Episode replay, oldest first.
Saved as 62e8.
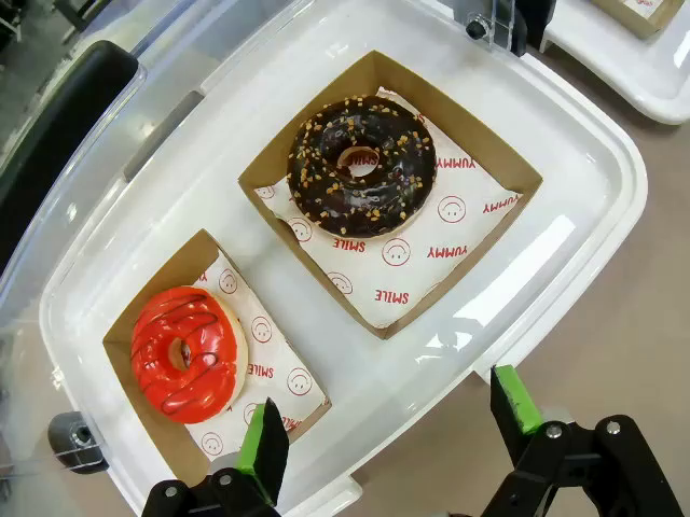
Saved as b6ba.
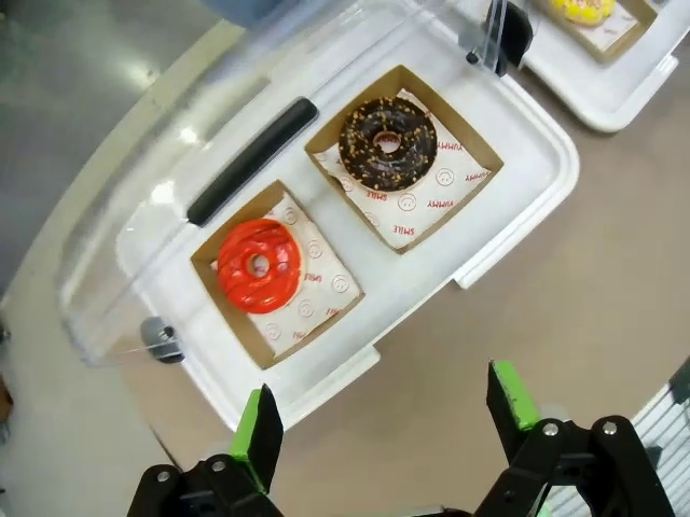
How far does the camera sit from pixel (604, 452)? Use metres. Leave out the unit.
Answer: 0.072
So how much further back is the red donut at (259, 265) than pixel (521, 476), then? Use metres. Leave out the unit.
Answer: 0.312
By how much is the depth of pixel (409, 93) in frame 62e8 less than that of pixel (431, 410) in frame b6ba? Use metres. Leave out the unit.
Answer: 0.134
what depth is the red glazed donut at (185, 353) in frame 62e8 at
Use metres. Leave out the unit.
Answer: 0.253
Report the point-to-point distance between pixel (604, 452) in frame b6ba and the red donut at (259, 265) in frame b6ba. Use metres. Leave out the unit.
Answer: 0.347
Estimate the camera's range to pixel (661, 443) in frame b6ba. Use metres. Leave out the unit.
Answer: 0.436
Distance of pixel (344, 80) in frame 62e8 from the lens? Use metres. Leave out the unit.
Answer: 0.239
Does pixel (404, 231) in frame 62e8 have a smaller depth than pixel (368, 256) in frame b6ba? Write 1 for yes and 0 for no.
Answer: 1
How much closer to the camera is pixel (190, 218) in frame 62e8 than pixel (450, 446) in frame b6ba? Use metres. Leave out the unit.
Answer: 0.085
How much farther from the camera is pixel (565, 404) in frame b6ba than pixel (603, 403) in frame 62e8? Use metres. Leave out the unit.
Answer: 0.138
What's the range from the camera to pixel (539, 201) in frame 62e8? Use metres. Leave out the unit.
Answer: 0.225
